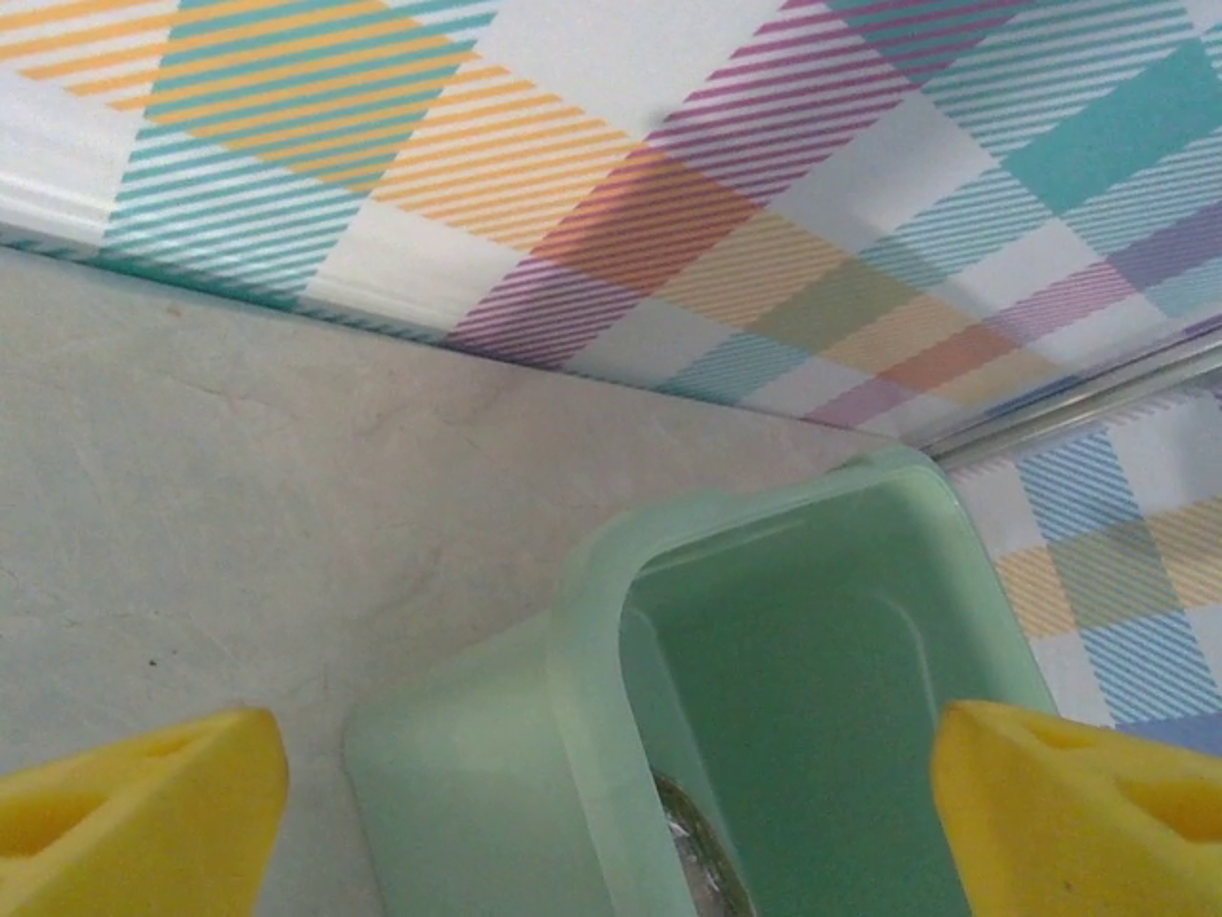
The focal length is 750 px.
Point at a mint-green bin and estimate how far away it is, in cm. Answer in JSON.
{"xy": [760, 650], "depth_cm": 40.4}
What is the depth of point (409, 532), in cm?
37.1
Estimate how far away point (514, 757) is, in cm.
20.9
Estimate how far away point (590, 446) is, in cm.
47.8
